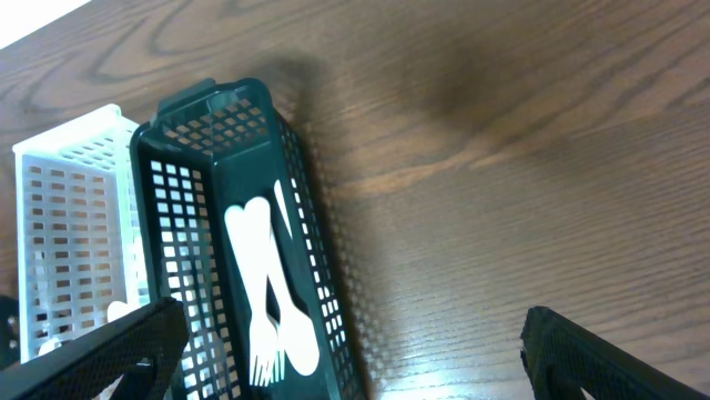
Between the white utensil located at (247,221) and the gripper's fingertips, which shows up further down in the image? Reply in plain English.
In the image, the gripper's fingertips appear further down.
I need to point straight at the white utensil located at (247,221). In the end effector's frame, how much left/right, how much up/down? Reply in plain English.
Aligning the claw with the white utensil located at (247,221) in the tool frame takes 9.5 cm left and 8.3 cm down.
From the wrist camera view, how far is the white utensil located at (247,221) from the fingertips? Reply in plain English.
The white utensil located at (247,221) is 24.9 cm away.
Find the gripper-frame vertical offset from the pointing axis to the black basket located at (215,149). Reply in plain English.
The TCP, moving up or down in the gripper frame to center on the black basket located at (215,149), needs to go 2.6 cm down.
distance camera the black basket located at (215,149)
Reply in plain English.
33.3 cm or so.
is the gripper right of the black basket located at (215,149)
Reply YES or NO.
YES.
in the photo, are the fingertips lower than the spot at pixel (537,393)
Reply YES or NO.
NO.
